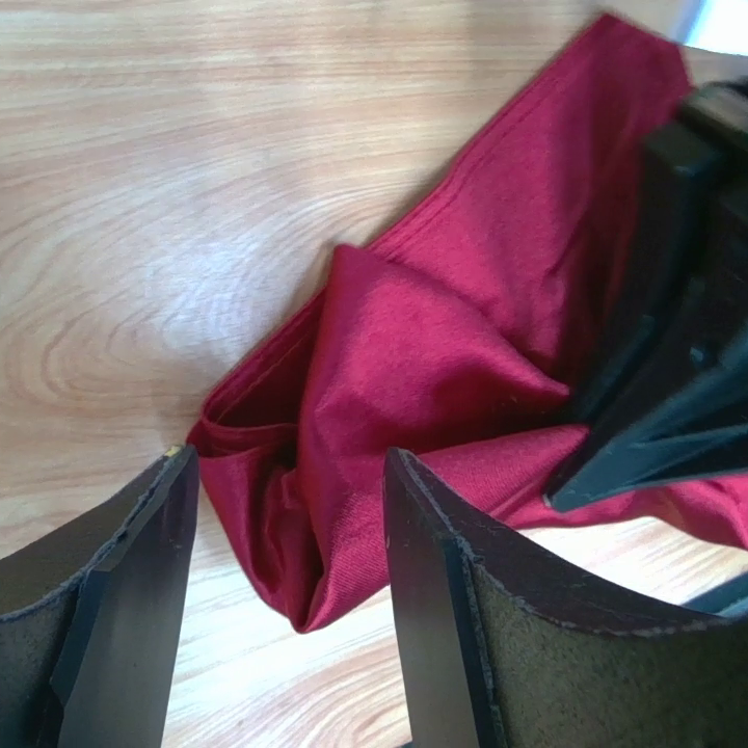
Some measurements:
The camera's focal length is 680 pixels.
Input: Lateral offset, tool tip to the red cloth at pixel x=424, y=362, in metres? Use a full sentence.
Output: The left/right gap between the gripper fingers and the red cloth at pixel x=424, y=362 measures 0.039 metres to the right.
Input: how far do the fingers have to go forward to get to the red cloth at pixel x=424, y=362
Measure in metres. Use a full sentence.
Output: The axial distance from the jaws to the red cloth at pixel x=424, y=362 is 0.052 metres.
